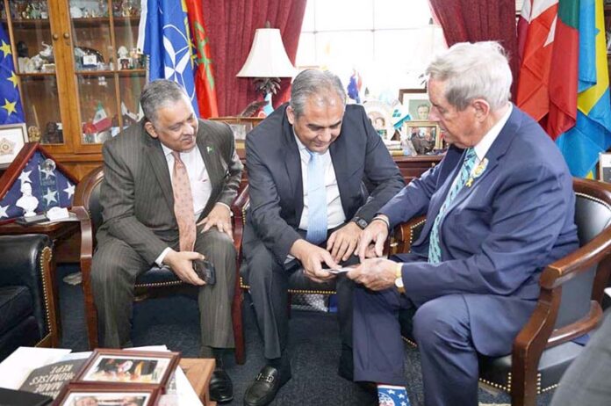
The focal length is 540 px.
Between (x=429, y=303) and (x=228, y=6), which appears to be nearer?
(x=429, y=303)

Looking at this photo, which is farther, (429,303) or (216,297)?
(216,297)

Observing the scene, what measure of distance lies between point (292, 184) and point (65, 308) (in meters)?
1.53

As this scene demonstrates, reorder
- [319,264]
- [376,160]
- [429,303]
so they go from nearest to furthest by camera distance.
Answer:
[429,303]
[319,264]
[376,160]

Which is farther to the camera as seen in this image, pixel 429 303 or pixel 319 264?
pixel 319 264

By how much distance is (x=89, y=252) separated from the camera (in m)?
2.17

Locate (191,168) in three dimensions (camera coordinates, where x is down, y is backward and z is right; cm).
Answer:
(-15, -235, -50)

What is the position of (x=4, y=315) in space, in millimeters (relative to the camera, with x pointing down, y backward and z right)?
(413, -1985, -1109)

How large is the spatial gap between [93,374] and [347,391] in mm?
1052

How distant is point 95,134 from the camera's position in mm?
3264

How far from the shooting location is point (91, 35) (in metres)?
3.21

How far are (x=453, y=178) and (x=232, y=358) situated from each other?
1.20 metres

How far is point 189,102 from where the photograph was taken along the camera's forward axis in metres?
2.20

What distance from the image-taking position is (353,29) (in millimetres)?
3482

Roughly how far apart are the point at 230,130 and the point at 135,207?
572 millimetres

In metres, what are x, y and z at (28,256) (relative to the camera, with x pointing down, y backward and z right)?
(0.21, -2.15, -1.11)

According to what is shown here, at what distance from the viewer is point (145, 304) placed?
2.88 meters

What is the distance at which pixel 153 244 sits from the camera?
2127 millimetres

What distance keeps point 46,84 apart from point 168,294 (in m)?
1.75

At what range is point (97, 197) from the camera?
2443 millimetres

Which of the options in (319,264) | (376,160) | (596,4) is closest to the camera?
(319,264)

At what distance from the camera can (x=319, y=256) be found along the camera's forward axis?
1.88m

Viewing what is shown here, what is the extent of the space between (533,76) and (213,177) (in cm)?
179
